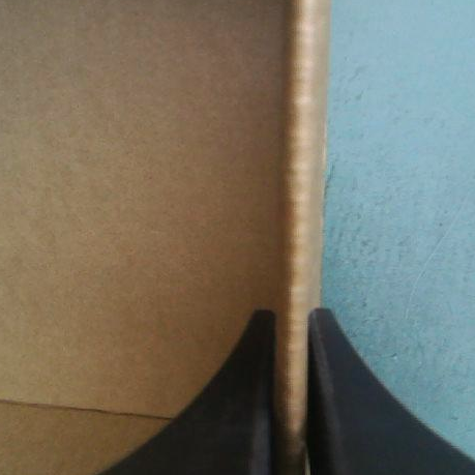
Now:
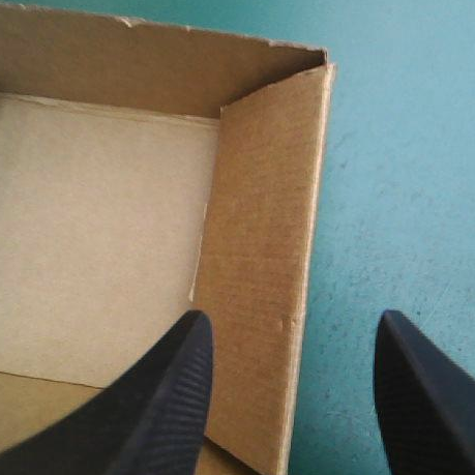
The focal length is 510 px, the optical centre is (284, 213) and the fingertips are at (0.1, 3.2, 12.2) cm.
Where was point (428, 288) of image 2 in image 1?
[448, 201]
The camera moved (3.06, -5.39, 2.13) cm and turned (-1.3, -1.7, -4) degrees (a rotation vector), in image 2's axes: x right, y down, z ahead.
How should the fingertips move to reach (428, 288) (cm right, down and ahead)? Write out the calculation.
In image 1: (448, 201)
Lens distortion: small
Corrected for the turn = (448, 201) rotated by (1.3, 1.7, 4) degrees = (466, 201)
Parallax in y = 201 − 288 = -87 px
Pixels from centre = 201 − 213 = -12 px
Depth = (focal length × move down − pixels from centre × move ahead) / parallax = (510 × (-5.39) − (-12) × 2.13) / (-87) = (-2748.9 − (-25.56)) / (-87) = -2723.34 / (-87) = 31.3 cm
Right of the camera = (x − centre x) × depth / focal length = (428 − 284) × 31.3 / 510 = 8.8 cm
Down from the camera = (y − centre y) × depth / focal length = (288 − 213) × 31.3 / 510 = 4.6 cm
Offset = (right, down, depth) − fingertips = (8.8, 4.6, 31.3) − (0.1, 3.2, 12.2) = (8.7, 1.4, 19.1) cm
Is that point where the fingertips would close? no
